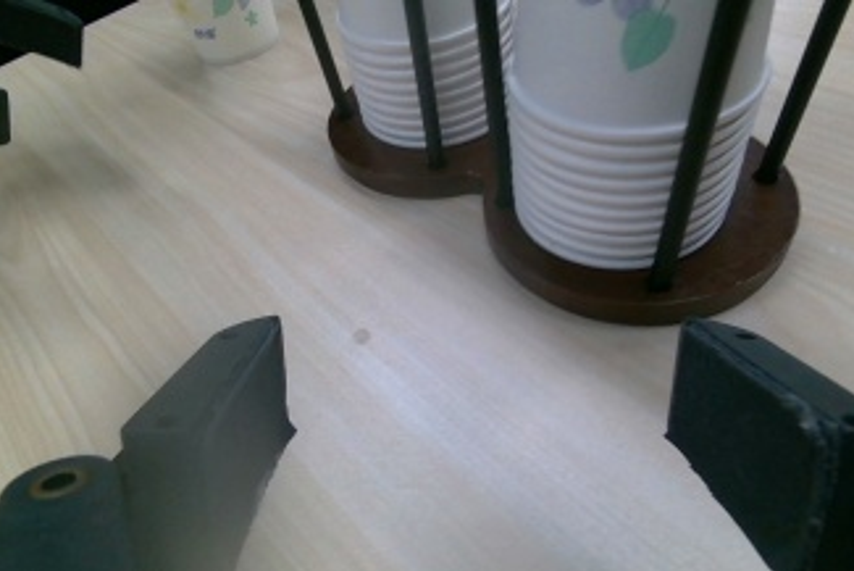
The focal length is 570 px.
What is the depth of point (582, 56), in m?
0.138
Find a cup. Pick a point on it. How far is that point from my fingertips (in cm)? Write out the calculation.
Where the fingertips would meet: at (472, 359), depth ≈ 11.2 cm
Cup: at (240, 43), depth ≈ 34.2 cm
Ahead = object depth - fingertip depth = 34.2 - 11.2 = 23.0 cm
Right of the fingertips ≈ -12.1 cm
Down from the fingertips ≈ -17.3 cm
Total distance = √(ahead² + right² + down²) = √(23.0² + (-12.1)² + (-17.3)²) = 31.2 cm
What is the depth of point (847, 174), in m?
0.205
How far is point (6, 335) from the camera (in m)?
0.231
